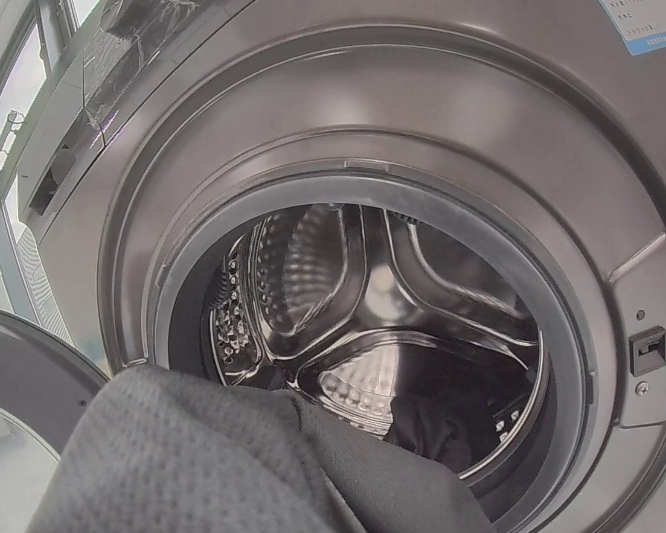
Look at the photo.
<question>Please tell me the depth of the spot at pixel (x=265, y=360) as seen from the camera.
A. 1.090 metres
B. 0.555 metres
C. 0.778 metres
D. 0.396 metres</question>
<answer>B. 0.555 metres</answer>
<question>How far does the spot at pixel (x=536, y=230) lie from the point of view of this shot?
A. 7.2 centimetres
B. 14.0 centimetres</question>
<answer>B. 14.0 centimetres</answer>
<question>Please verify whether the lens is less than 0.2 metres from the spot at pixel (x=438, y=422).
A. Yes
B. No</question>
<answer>B. No</answer>
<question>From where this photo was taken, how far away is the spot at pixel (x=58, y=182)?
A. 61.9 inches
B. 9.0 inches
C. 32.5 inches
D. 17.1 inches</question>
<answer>B. 9.0 inches</answer>
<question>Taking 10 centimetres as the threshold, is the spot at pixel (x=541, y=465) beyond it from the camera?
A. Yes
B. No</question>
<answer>A. Yes</answer>
